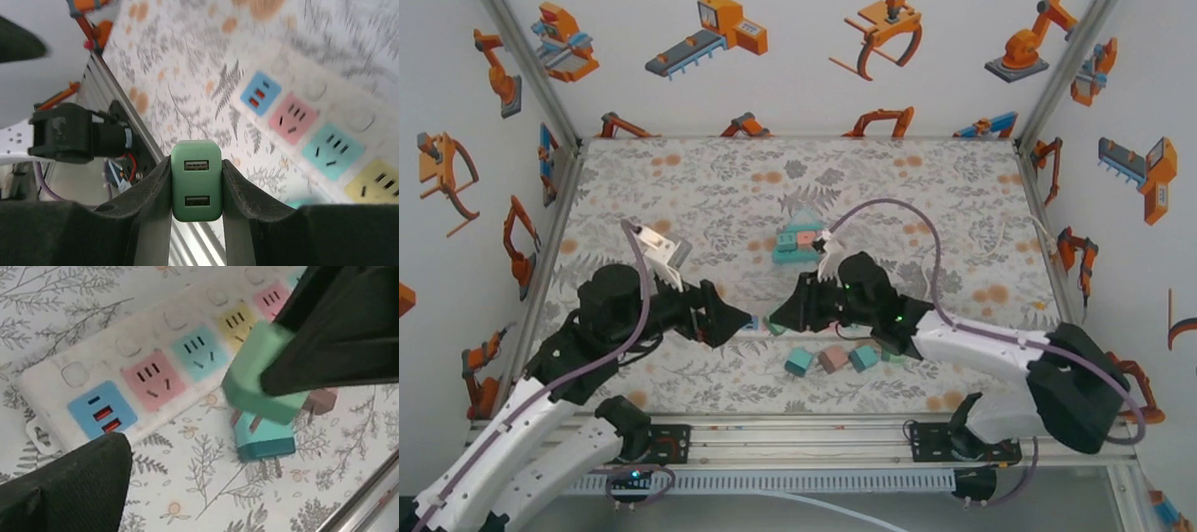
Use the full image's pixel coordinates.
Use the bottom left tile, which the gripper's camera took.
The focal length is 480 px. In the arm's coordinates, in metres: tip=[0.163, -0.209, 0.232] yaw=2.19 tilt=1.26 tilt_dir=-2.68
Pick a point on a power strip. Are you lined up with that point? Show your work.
Power strip: at (148, 375)
Spot straight below the gripper: (137, 506)
Offset right in the picture ~ -0.007 m (measured in the arm's xy plane; from this camera angle, the point appears right of the landing spot)
Offset up in the picture ~ 0.086 m
Picture right, in the arm's axes = (cos(yaw), sin(yaw)) = (cos(2.19), sin(2.19)) = (-0.580, 0.814)
Picture up, in the arm's axes = (-sin(yaw), cos(yaw)) = (-0.814, -0.580)
Move = offset right * picture right + offset up * picture up = -0.007 * (-0.580, 0.814) + 0.086 * (-0.814, -0.580) = (-0.066, -0.056) m
New position = tip + move = (0.163, -0.209) + (-0.066, -0.056) = (0.097, -0.265) m
Length of the move = sqrt((-0.066)**2 + (-0.056)**2) = 0.087 m
Lined up (within 0.02 m)? 0.087 >= 0.02, so no
